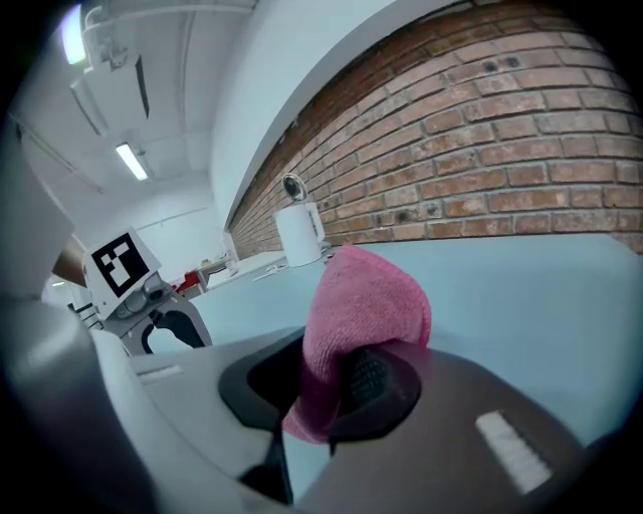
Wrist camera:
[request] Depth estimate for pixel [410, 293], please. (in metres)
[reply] 0.085 metres
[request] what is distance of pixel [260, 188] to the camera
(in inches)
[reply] 46.5 inches
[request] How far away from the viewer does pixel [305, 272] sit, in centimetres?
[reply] 46.3 centimetres
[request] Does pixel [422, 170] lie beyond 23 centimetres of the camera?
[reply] yes
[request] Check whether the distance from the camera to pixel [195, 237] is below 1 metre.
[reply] no
